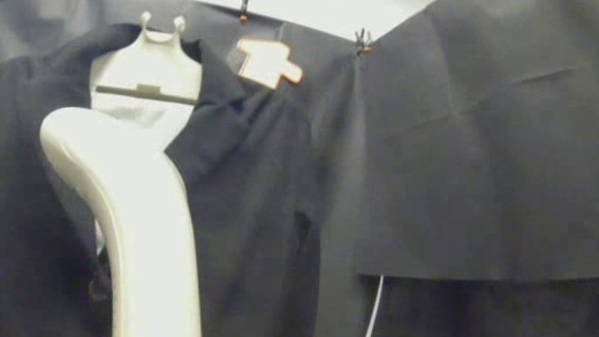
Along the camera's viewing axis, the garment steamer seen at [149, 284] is 103 mm out.
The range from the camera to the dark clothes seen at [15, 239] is 244 mm.
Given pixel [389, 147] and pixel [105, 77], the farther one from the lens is pixel [389, 147].
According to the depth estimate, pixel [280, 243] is 361 mm from the camera.
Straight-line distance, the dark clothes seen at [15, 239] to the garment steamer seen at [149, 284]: 242 mm.
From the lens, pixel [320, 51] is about 1089 mm away.
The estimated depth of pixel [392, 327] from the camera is 856 mm.
